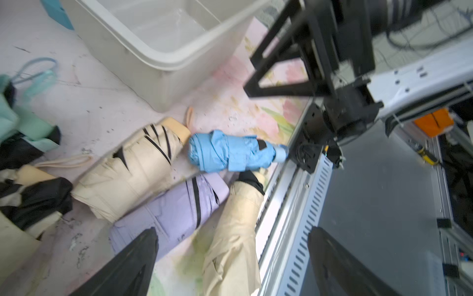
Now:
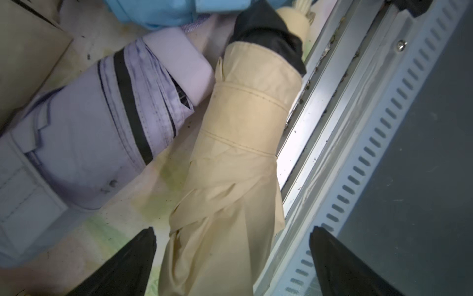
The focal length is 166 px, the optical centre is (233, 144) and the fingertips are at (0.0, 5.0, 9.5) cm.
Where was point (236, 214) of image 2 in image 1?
[240, 249]
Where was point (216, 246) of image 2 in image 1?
[234, 261]
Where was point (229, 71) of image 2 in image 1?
[238, 191]
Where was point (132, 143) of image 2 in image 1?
[195, 217]
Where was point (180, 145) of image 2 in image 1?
[205, 224]
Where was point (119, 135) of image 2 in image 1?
[192, 212]
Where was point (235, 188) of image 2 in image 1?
[240, 238]
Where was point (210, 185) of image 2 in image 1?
[229, 236]
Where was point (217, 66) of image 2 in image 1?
[231, 188]
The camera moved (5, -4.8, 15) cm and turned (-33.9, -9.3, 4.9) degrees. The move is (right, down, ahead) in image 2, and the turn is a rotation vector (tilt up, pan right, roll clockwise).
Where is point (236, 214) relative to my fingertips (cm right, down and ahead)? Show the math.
Same point in image 1: (240, 249)
Lens distortion: small, but non-square pixels can throw off triangulation
Depth ~ 8.5 cm
Right of the camera ~ 0.2 cm
Down from the camera ~ 3.4 cm
From the fingertips = (right, down, depth) - fingertips = (0.2, 3.4, 8.5) - (0.0, 5.0, 9.5) = (0.2, -1.6, -1.0) cm
Is that point where the fingertips would close? no
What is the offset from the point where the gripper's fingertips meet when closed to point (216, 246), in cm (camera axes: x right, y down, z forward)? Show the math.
Same point in image 1: (234, 261)
Lens distortion: small
Without the rotation = (234, 261) rotated by (33.9, 9.3, -4.9) degrees = (264, 147)
Shift in y = 147 - 246 = -99 px
Pixels from centre = 147 - 144 = 3 px
Depth = (focal length * move down - pixels from centre * move ahead) / shift = (166 * (-4.8) - 3 * 15) / (-99) = (-796.8 - 45) / (-99) = -841.8 / (-99) = 8.5 cm
Right of the camera ~ -0.8 cm
Down from the camera ~ 4.9 cm
From the fingertips = (right, down, depth) - fingertips = (-0.8, 4.9, 8.5) - (0.0, 5.0, 9.5) = (-0.8, -0.1, -1.0) cm
Is that point where the fingertips would close? yes
